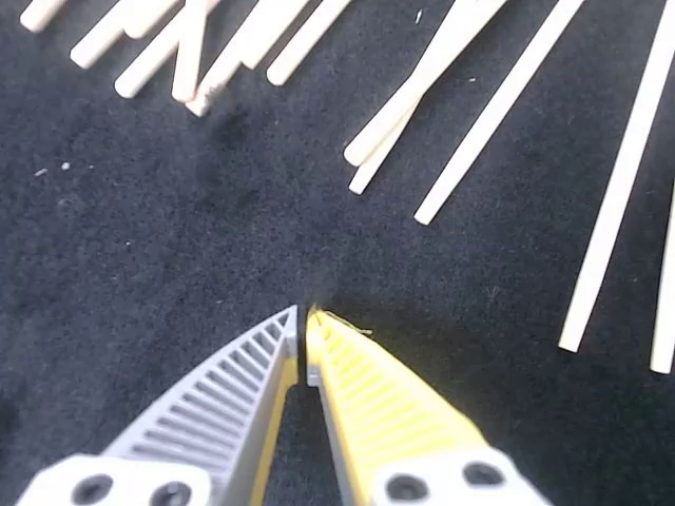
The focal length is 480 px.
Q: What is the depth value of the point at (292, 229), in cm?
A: 13.9
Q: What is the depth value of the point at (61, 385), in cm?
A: 13.5
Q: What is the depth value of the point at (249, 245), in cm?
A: 13.9
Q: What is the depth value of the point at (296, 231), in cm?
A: 13.9
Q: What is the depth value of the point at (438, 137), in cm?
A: 14.1
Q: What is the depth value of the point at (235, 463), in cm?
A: 7.9
